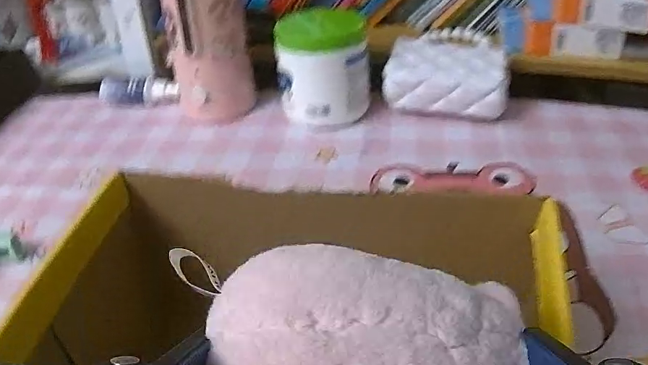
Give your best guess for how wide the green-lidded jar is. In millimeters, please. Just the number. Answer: 87
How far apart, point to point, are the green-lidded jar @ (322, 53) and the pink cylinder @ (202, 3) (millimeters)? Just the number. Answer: 130
